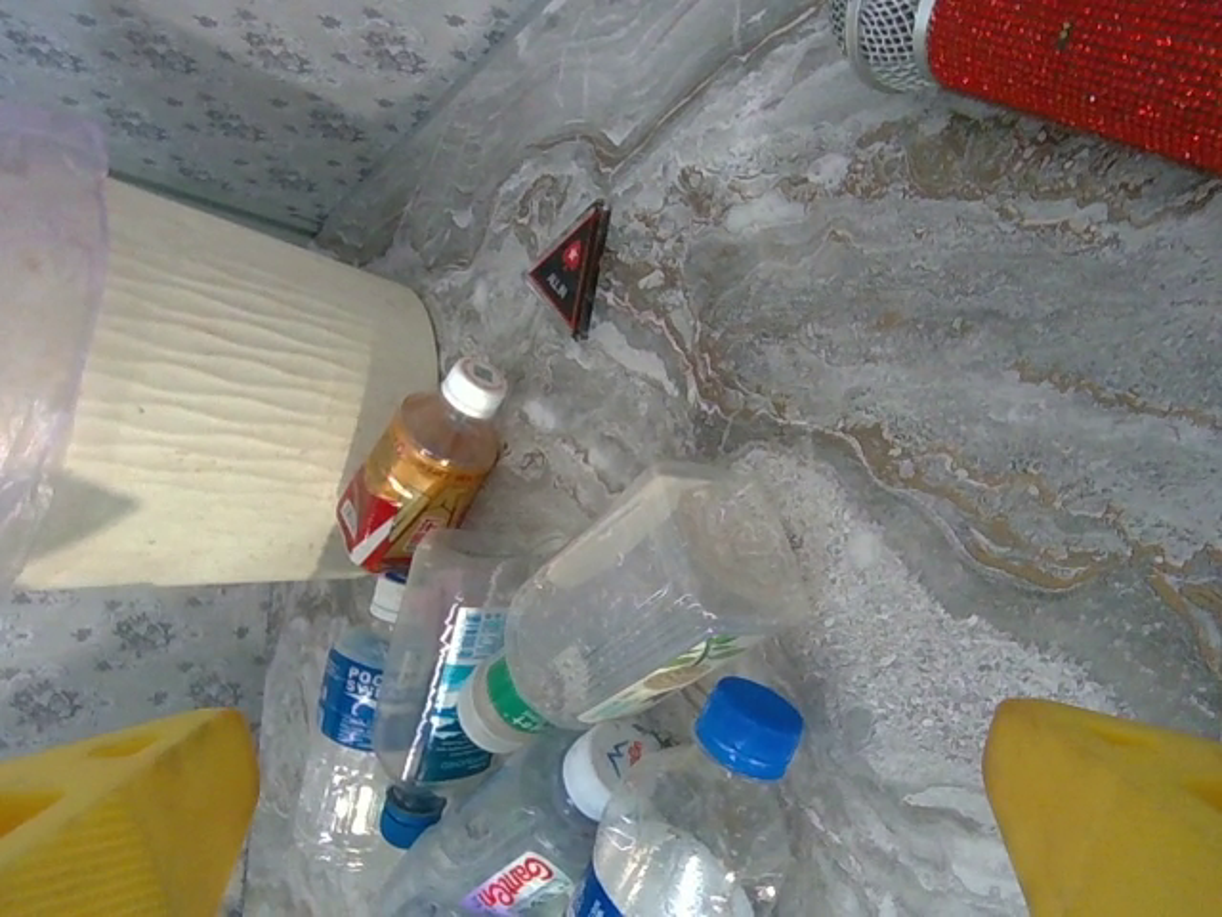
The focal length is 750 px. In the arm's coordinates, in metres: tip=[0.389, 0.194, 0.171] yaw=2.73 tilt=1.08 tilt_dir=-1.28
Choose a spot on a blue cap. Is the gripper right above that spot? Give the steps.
Blue cap: at (749, 726)
Spot straight below the gripper: (1085, 703)
Gap right in the image: about -0.080 m
Gap up in the image: about -0.005 m
Image right, in the arm's axes = (cos(yaw), sin(yaw)) = (cos(2.73), sin(2.73)) = (-0.916, 0.400)
Image up, in the arm's axes = (-sin(yaw), cos(yaw)) = (-0.400, -0.916)
Move = gap right * image right + gap up * image up = -0.080 * (-0.916, 0.400) + (-0.005) * (-0.400, -0.916) = (0.075, -0.027) m
Goal = tip + move = (0.389, 0.194) + (0.075, -0.027) = (0.464, 0.167) m
Distance to move = sqrt(0.075^2 + (-0.027)^2) = 0.080 m
Lined up (within 0.02 m)? 0.080 >= 0.02, so no
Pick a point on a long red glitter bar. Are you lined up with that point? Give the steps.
Long red glitter bar: at (1127, 71)
Spot straight below the gripper: (1085, 703)
Gap right in the image: about 0.048 m
Gap up in the image: about 0.133 m
Image right, in the arm's axes = (cos(yaw), sin(yaw)) = (cos(2.73), sin(2.73)) = (-0.916, 0.400)
Image up, in the arm's axes = (-sin(yaw), cos(yaw)) = (-0.400, -0.916)
Move = gap right * image right + gap up * image up = 0.048 * (-0.916, 0.400) + 0.133 * (-0.400, -0.916) = (-0.097, -0.103) m
Goal = tip + move = (0.389, 0.194) + (-0.097, -0.103) = (0.292, 0.091) m
Distance to move = sqrt((-0.097)^2 + (-0.103)^2) = 0.141 m
Lined up (within 0.02 m)? 0.141 >= 0.02, so no
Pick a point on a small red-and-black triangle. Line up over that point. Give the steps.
Small red-and-black triangle: at (562, 276)
Spot straight below the gripper: (1085, 703)
Gap right in the image: about -0.196 m
Gap up in the image: about 0.207 m
Image right, in the arm's axes = (cos(yaw), sin(yaw)) = (cos(2.73), sin(2.73)) = (-0.916, 0.400)
Image up, in the arm's axes = (-sin(yaw), cos(yaw)) = (-0.400, -0.916)
Move = gap right * image right + gap up * image up = -0.196 * (-0.916, 0.400) + 0.207 * (-0.400, -0.916) = (0.097, -0.268) m
Goal = tip + move = (0.389, 0.194) + (0.097, -0.268) = (0.486, -0.074) m
Distance to move = sqrt(0.097^2 + (-0.268)^2) = 0.285 m
Lined up to begin with (within 0.02 m)? 0.285 >= 0.02, so no
